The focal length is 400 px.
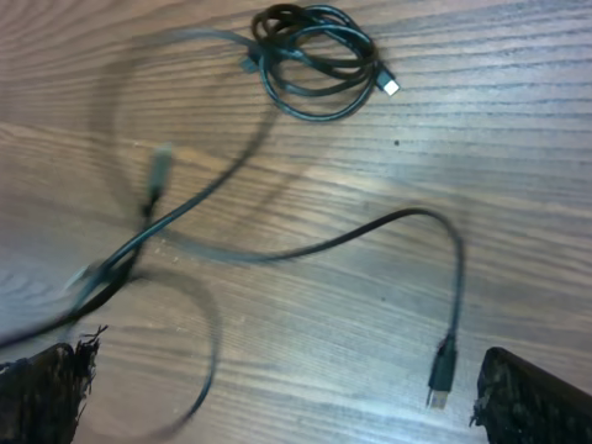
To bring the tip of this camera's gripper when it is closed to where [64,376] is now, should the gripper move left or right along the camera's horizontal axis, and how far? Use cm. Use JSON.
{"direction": "left", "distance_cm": 4.7}

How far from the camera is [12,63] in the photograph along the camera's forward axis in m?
0.384

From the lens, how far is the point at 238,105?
0.994 feet

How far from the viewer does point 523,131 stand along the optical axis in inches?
9.39

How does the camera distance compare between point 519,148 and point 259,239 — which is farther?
point 259,239

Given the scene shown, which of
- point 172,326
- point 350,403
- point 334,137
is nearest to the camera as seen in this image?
point 334,137

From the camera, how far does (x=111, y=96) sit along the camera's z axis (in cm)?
34.6

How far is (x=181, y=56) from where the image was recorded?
315 millimetres

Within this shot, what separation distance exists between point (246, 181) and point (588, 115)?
0.222 m

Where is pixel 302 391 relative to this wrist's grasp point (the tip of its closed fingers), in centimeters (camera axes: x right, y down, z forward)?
(0.8, 10.1, 22.4)

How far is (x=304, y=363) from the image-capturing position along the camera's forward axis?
31.5 cm

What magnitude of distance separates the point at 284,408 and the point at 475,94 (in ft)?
0.896

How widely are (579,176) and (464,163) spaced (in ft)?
0.203

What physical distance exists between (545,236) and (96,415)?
44.4cm

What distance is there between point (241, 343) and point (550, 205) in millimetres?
245

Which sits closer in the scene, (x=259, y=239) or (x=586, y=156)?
(x=586, y=156)

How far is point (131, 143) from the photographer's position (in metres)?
0.345

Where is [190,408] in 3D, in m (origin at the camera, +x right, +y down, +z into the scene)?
(-0.097, 0.172, 0.366)

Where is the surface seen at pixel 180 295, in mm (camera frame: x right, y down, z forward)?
(-101, 64, 349)

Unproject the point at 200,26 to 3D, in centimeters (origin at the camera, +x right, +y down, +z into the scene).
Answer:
(-7.4, -15.1, 30.5)

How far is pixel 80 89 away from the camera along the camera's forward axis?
35.7 centimetres

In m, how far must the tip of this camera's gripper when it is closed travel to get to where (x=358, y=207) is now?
0.197

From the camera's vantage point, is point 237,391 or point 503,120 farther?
point 237,391

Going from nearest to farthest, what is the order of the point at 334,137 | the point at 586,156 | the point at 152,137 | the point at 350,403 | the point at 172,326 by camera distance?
the point at 586,156
the point at 334,137
the point at 350,403
the point at 152,137
the point at 172,326

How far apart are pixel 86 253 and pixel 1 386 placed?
0.352 meters

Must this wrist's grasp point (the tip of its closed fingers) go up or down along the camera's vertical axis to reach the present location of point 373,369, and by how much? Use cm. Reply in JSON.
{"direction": "down", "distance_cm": 7.4}

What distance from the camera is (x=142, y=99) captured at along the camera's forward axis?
0.334 metres
